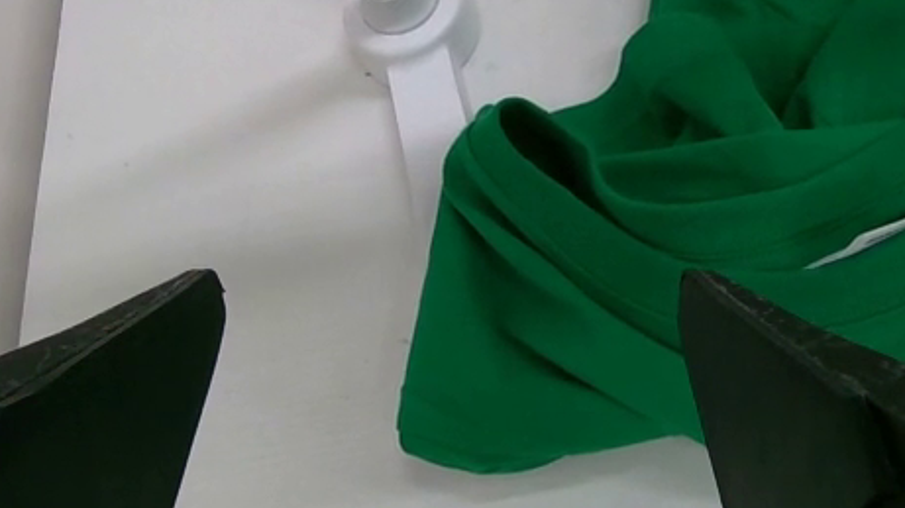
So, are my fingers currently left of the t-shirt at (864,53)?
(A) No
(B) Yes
B
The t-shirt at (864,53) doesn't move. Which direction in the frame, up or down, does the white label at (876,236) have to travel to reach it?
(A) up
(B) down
A
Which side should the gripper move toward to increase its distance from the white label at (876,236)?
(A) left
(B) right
A
